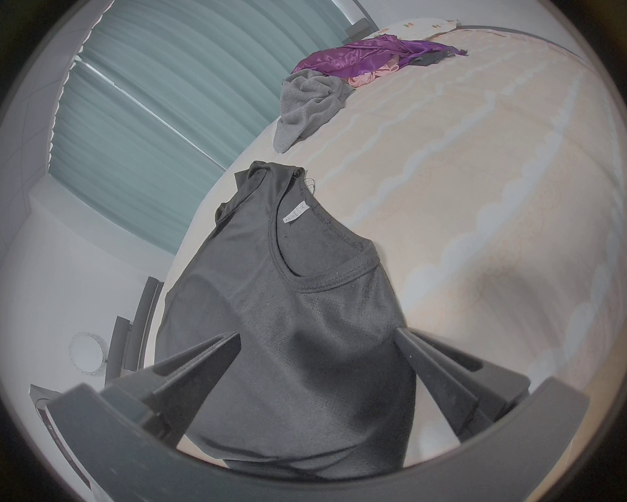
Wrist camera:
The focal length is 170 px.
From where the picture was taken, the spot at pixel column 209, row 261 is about 12.2 in away.
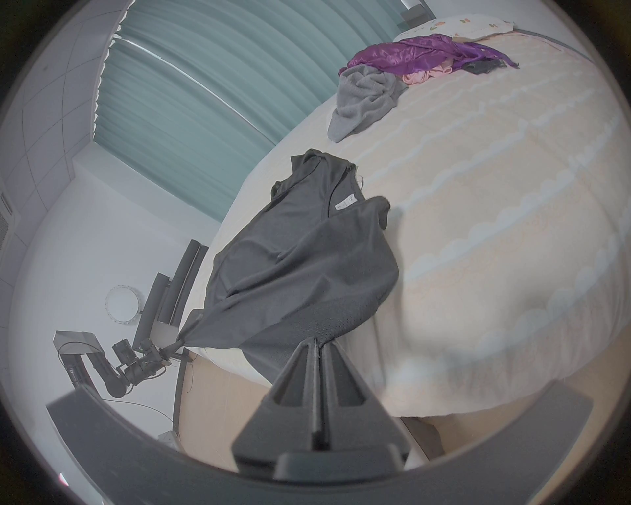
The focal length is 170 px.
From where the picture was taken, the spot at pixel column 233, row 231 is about 26.0 in away.
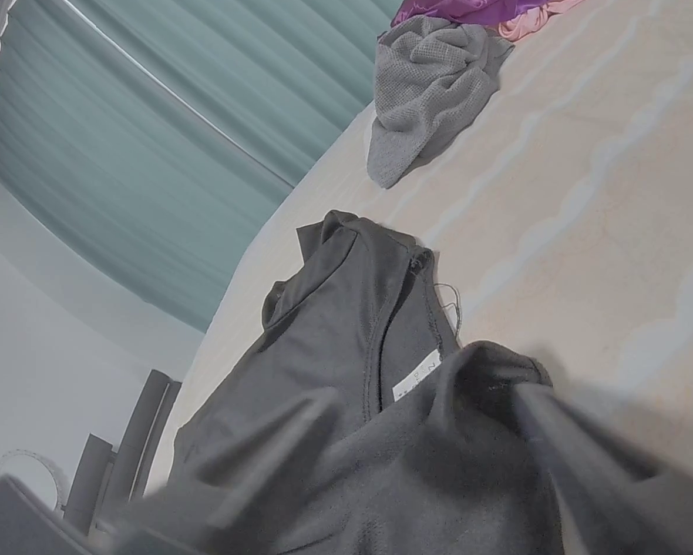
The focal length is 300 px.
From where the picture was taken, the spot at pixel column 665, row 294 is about 2.6 in away.
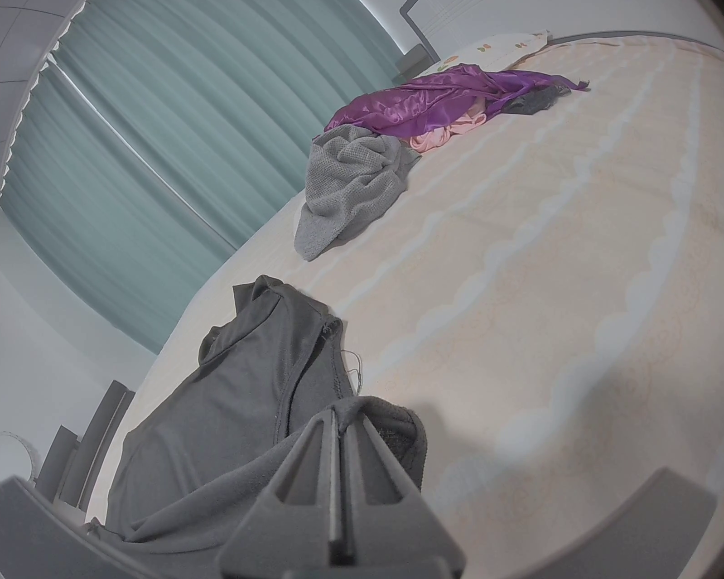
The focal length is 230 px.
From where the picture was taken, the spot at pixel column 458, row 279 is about 5.8 in away.
